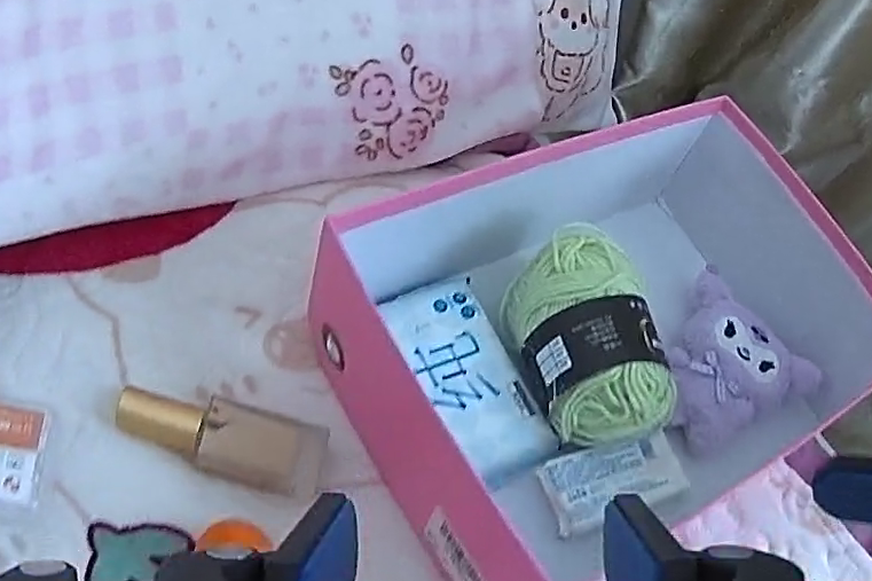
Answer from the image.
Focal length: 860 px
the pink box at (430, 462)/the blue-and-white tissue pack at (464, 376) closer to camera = pink box
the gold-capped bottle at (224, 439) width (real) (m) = 0.040
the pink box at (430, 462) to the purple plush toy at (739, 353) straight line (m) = 0.228
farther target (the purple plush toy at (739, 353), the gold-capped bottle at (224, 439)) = purple plush toy
